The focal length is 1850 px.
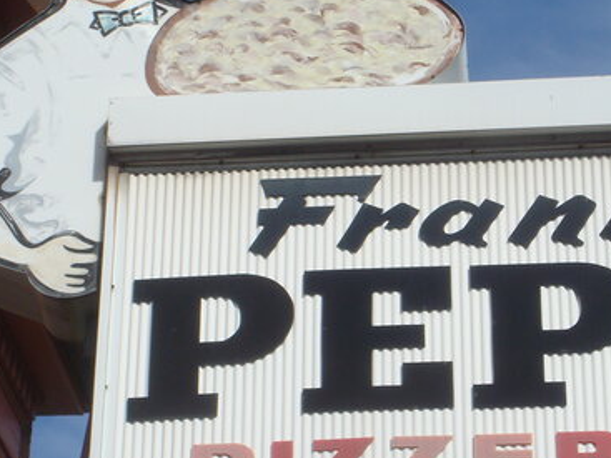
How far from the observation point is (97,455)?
617 cm

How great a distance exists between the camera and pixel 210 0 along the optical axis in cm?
747

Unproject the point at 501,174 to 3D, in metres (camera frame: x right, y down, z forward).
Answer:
(0.72, -0.20, 6.80)

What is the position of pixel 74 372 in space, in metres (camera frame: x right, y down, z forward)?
(-1.70, 1.05, 13.65)

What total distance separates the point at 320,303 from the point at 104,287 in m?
0.77

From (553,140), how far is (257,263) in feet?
3.90

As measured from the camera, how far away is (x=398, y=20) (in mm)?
7372

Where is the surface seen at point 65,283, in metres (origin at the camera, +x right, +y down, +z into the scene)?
(-0.88, 0.20, 6.81)

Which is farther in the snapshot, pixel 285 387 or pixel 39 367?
pixel 39 367

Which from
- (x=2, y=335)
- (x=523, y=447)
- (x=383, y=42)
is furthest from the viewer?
(x=2, y=335)

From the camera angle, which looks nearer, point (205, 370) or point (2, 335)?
point (205, 370)

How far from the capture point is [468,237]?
662cm

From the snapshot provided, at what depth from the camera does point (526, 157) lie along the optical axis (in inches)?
268

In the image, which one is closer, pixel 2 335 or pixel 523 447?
pixel 523 447

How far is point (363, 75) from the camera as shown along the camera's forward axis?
7.22 meters

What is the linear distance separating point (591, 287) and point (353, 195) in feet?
3.11

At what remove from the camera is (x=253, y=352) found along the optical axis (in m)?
6.39

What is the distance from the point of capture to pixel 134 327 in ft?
21.3

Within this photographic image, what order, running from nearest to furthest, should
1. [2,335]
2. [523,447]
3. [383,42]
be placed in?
[523,447] < [383,42] < [2,335]

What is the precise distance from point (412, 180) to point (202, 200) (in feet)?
2.55

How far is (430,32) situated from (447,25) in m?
0.08

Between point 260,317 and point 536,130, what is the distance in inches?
48.9

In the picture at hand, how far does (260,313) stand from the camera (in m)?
6.49
